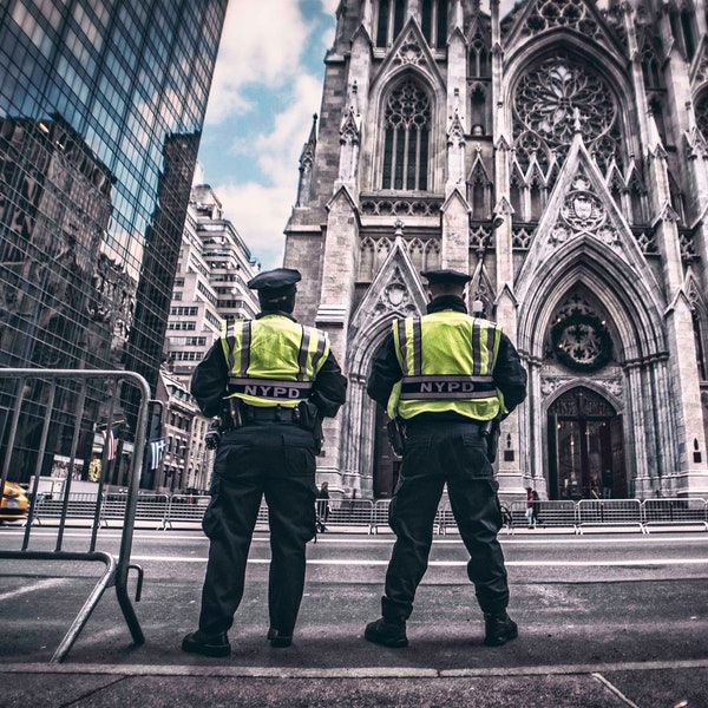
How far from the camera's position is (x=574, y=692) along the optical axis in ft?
6.72

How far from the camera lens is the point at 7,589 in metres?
4.38

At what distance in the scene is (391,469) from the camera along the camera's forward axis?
20.7 meters

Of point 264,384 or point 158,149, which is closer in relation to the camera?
point 264,384

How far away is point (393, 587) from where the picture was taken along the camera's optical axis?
3.14m

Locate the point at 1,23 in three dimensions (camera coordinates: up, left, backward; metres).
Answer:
(17.29, 18.40, -29.33)

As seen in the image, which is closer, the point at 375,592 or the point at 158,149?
the point at 375,592

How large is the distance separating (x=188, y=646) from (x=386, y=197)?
21.6 metres

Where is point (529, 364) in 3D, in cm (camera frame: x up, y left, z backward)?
(-36, -628, -2012)

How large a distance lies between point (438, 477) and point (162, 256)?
48.2m

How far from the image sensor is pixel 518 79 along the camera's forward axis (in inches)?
1004

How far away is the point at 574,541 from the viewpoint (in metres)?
9.24

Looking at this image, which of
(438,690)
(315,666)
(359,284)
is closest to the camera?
(438,690)

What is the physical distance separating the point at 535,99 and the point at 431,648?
2724cm

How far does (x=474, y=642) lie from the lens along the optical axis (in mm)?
2994

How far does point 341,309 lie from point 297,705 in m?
18.0

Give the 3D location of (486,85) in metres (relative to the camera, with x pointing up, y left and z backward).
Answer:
(11.89, -5.88, -24.86)

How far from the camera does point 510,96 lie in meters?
25.1

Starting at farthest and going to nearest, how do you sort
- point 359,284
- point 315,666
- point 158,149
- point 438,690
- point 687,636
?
point 158,149
point 359,284
point 687,636
point 315,666
point 438,690

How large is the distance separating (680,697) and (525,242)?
69.9ft

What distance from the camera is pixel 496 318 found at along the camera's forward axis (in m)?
19.9

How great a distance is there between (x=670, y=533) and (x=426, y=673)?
11165 mm

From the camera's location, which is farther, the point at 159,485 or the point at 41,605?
the point at 159,485
